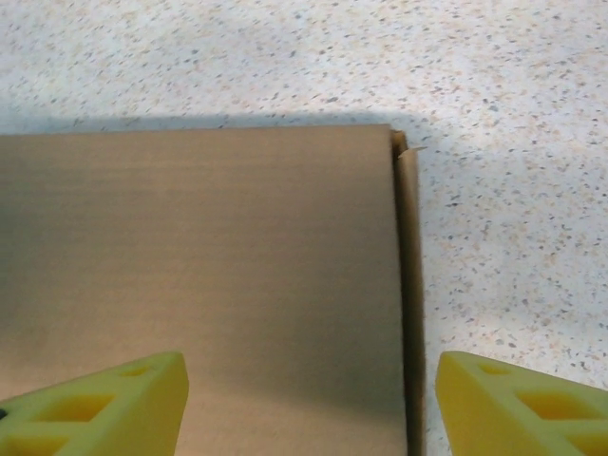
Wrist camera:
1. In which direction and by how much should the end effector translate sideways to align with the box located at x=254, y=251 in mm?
24 mm left.
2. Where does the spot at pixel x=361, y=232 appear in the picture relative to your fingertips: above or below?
Above.
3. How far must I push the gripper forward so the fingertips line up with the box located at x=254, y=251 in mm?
72 mm.
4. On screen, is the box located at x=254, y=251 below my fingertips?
No.
